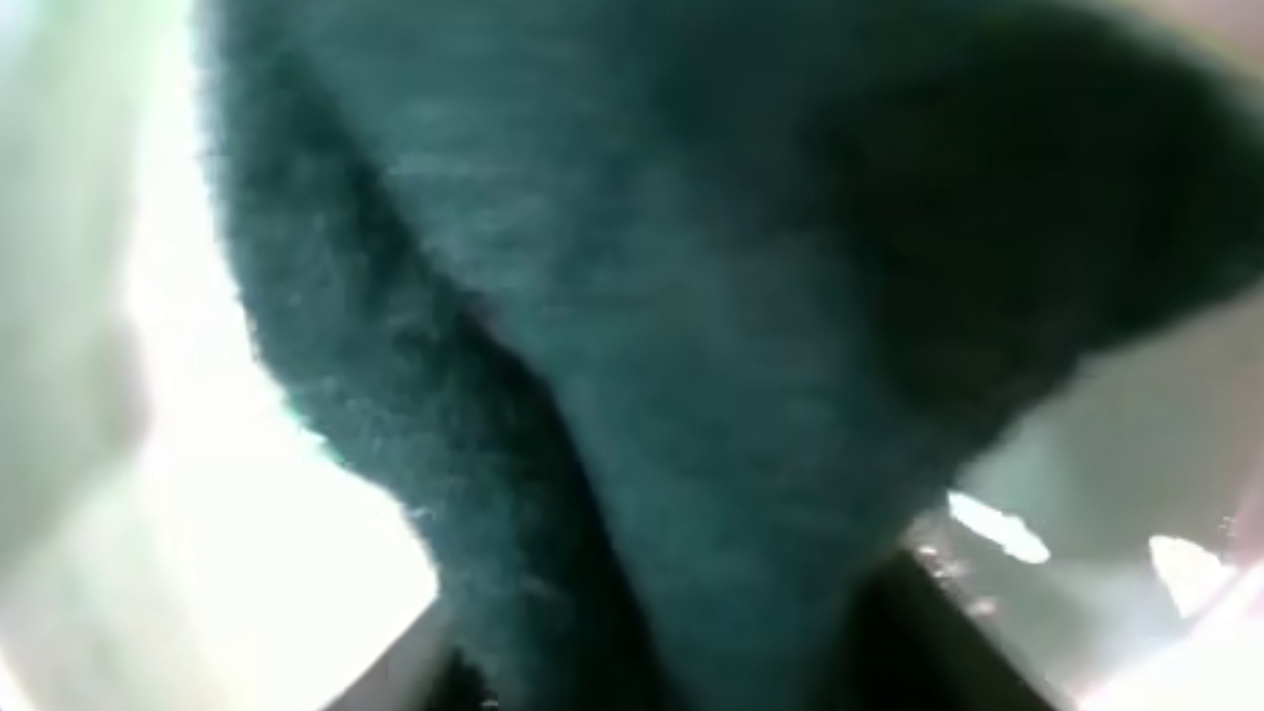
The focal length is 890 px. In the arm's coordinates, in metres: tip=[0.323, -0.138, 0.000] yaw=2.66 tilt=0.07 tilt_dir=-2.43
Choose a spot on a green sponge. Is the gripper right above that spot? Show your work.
Green sponge: pixel (723, 255)
Spot straight below the gripper: (687, 571)
Error right in the picture ≈ 0.003 m
Error up in the picture ≈ 0.040 m
Picture right, in the arm's axes = (cos(yaw), sin(yaw)) = (cos(2.66), sin(2.66)) = (-0.886, 0.463)
Picture up, in the arm's axes = (-sin(yaw), cos(yaw)) = (-0.463, -0.886)
Move = error right × picture right + error up × picture up = 0.003 × (-0.886, 0.463) + 0.040 × (-0.463, -0.886) = (-0.021, -0.034) m
Goal = tip + move = (0.323, -0.138) + (-0.021, -0.034) = (0.302, -0.172) m
Length of the move = √((-0.021)² + (-0.034)²) = 0.040 m
Lined up (within 0.02 m)? 0.040 ≥ 0.02, so no
